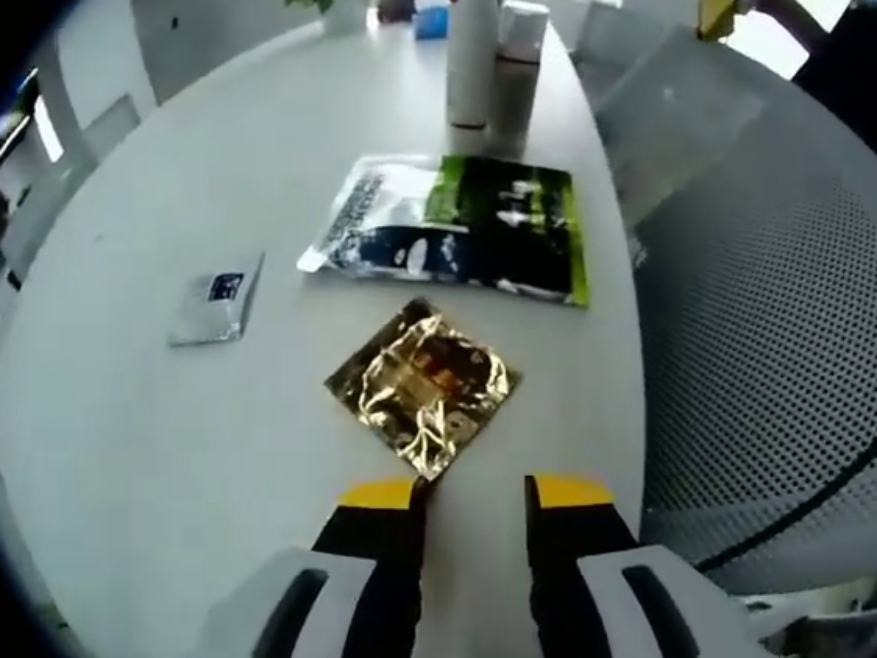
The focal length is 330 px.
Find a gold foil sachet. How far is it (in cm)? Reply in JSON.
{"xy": [422, 382], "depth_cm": 14.2}
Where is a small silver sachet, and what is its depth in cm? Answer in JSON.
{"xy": [217, 297], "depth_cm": 15.8}
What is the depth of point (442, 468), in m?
0.13
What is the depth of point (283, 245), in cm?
17.7
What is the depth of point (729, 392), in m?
0.14
